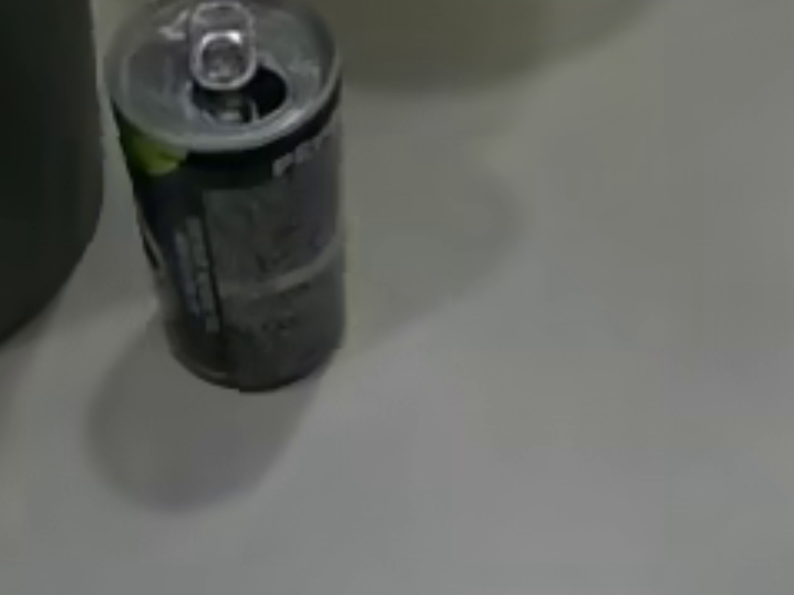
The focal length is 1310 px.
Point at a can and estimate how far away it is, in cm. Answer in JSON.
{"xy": [230, 177], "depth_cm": 28.4}
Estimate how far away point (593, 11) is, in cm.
44.4
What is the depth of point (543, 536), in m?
0.339
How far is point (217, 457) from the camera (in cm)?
35.0
